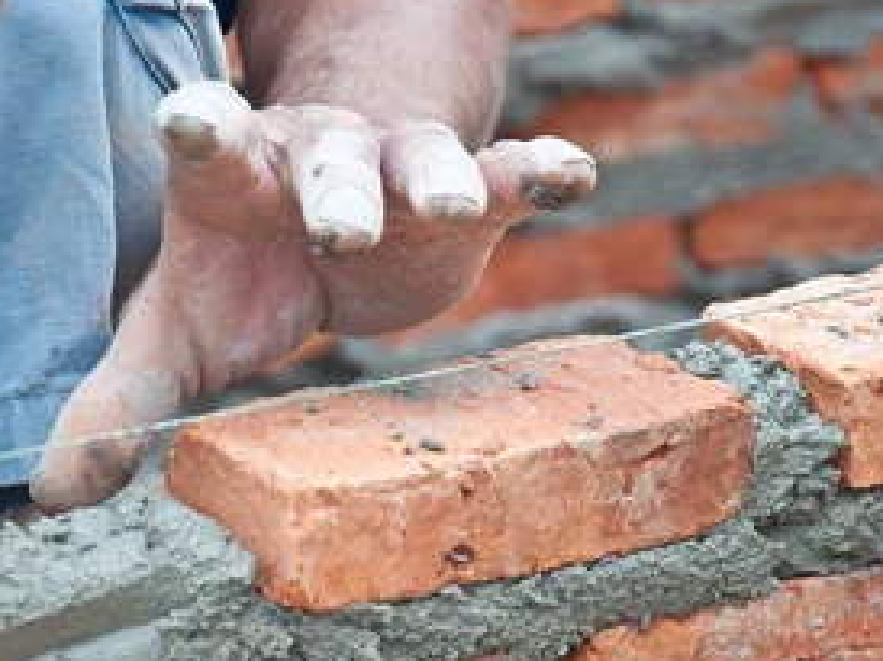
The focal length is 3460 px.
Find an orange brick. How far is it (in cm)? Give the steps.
Pixel: (472, 475)
Edge pixels: (175, 494), (749, 436)
Apparent size = sqrt((749 - 175)^2 + (494 - 436)^2) = 577 px
Physical size: about 19.0 cm
Depth = focal length * physical size / apparent size = 3460 * 19.0 / 577 = 113.9 cm
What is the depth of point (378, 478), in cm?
111.2
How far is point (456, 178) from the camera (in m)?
1.139
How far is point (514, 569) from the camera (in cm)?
114.4
